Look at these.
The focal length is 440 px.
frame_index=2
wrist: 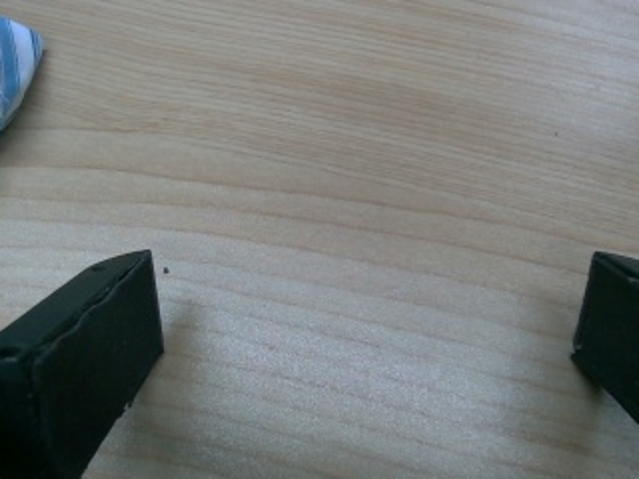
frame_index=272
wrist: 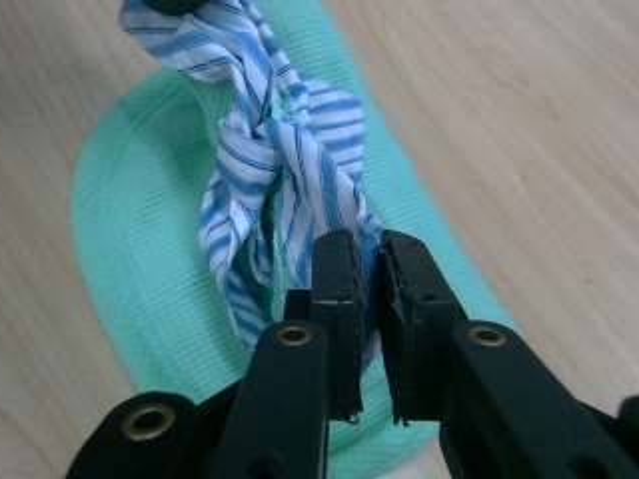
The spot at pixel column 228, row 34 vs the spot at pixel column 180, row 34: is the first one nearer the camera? Yes.
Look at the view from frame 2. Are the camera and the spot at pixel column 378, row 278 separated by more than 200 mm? No.
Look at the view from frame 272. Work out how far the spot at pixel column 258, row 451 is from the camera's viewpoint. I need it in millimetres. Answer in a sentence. I'd estimate 47 mm.
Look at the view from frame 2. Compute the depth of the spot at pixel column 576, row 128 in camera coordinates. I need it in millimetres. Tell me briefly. Depth: 121 mm.
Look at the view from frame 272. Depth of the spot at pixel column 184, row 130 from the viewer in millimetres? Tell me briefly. Approximately 177 mm.
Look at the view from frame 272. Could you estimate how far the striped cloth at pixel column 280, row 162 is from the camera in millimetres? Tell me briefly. About 99 mm from the camera.
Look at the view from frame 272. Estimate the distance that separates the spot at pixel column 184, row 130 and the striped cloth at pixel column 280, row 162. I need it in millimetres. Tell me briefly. Straight line: 94 mm.
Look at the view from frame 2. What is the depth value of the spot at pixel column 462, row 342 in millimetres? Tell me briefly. Roughly 94 mm from the viewpoint.
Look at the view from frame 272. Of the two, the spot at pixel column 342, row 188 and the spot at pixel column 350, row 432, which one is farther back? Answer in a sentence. It would be the spot at pixel column 350, row 432.
